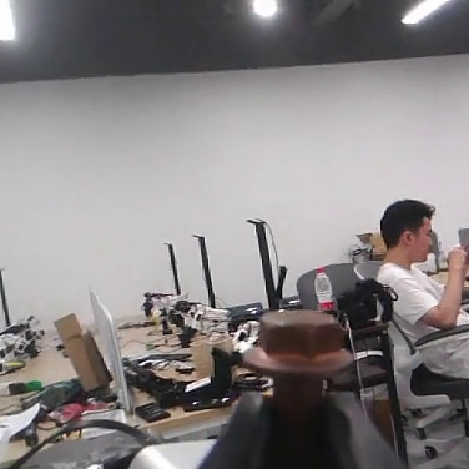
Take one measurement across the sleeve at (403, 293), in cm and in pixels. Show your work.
Physical size ≈ 18.7 cm
Edges: (391, 281), (424, 314)
Apparent size = √((424 − 391)² + (314 − 281)²) = 47 px
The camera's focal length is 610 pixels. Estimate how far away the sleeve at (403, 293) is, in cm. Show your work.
Distance from the camera = focal length × physical size / apparent size = 610 × 18.7 / 47 = 242.7 cm
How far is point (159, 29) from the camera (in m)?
4.500
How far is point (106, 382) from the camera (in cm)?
229.4
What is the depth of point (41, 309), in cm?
427.0
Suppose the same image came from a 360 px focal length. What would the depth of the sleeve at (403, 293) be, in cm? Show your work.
Distance from the camera = focal length × physical size / apparent size = 360 × 18.7 / 47 = 143.2 cm
